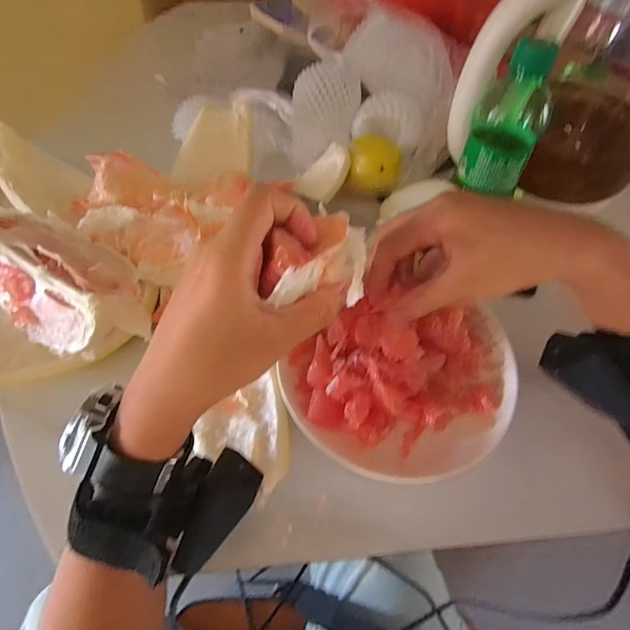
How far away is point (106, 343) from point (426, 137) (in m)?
0.361

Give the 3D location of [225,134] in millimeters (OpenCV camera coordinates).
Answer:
(-93, -187, 406)

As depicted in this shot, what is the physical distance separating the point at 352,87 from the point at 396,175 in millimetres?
124

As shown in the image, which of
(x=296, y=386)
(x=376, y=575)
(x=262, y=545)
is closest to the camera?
(x=262, y=545)

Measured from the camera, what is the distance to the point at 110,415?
19.7 centimetres

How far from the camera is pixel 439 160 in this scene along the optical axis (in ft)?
1.410

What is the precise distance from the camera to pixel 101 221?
0.348m

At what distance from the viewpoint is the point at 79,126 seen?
3.869 ft

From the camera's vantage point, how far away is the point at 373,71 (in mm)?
445

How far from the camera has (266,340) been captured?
0.190 m

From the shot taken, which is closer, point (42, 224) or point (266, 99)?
point (42, 224)

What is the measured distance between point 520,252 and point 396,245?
69mm

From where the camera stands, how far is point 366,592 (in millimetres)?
456

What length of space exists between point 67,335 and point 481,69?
0.391 meters

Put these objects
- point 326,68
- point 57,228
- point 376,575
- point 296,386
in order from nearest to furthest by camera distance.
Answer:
point 296,386 → point 57,228 → point 326,68 → point 376,575

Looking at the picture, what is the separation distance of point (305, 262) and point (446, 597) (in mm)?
516

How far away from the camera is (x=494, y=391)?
29.2cm

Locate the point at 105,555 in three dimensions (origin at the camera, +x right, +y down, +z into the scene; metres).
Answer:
(-0.099, 0.113, 0.185)

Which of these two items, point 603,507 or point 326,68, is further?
point 326,68

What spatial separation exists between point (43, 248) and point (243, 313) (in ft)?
0.672

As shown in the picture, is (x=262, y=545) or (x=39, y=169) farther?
(x=39, y=169)

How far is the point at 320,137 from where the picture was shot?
0.425 meters

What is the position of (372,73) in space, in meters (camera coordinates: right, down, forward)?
(0.065, -0.275, 0.446)
